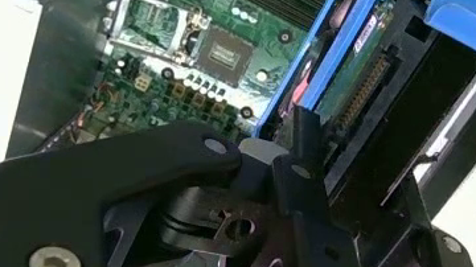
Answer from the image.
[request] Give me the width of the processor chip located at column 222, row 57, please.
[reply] 4.0cm
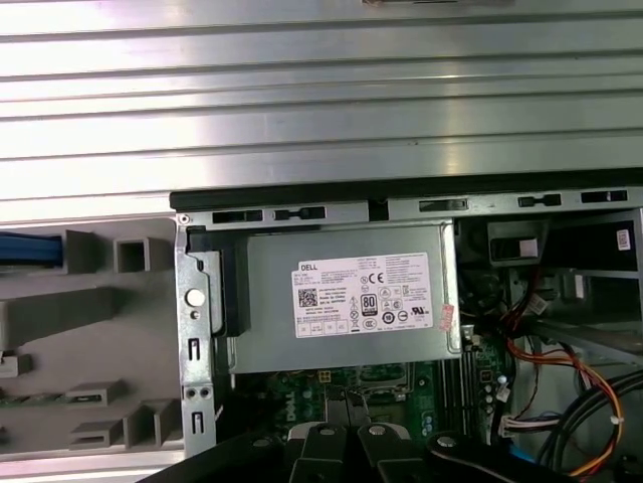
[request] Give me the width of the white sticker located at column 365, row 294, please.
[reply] 4.2cm
